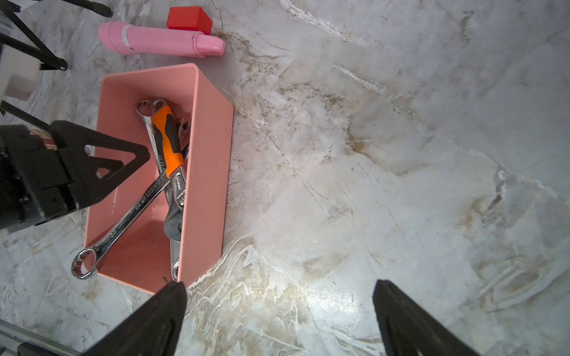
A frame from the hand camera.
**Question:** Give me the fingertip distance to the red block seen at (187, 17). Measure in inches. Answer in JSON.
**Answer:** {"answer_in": 13.9}

